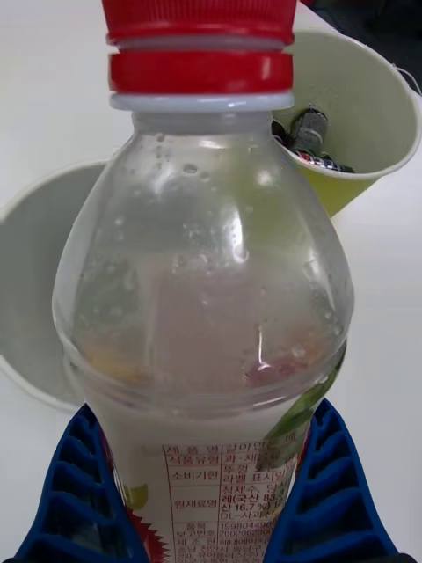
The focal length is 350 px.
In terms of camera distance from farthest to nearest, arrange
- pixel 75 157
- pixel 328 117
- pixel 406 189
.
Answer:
1. pixel 406 189
2. pixel 75 157
3. pixel 328 117

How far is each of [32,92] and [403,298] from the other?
0.691m

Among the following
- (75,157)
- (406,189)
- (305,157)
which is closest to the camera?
(305,157)

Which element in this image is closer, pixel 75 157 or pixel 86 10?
pixel 75 157

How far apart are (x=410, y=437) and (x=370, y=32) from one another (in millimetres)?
2366

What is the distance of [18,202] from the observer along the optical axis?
0.853ft

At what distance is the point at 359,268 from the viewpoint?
0.566 metres

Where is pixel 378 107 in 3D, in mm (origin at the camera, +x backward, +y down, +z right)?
(-415, -213, 204)

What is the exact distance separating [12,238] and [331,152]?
41.4 centimetres

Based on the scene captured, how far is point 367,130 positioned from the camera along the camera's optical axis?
0.432 metres

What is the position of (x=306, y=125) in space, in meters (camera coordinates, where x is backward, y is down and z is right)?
(-0.440, -0.202, 0.124)

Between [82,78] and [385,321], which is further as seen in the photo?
[82,78]

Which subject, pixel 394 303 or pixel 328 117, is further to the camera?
pixel 394 303

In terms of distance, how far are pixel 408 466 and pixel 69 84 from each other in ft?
2.558

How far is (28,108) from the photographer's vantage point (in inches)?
21.38

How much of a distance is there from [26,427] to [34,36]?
0.642m

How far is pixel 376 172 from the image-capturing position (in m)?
0.332

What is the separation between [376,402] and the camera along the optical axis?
49.2 centimetres

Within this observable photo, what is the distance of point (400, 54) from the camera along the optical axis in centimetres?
201.7

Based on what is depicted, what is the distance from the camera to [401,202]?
0.630 m

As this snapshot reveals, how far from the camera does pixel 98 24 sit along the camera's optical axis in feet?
2.089

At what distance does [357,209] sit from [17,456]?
0.620 metres

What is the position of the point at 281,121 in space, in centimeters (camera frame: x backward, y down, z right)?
(-47.3, -22.2, 9.9)
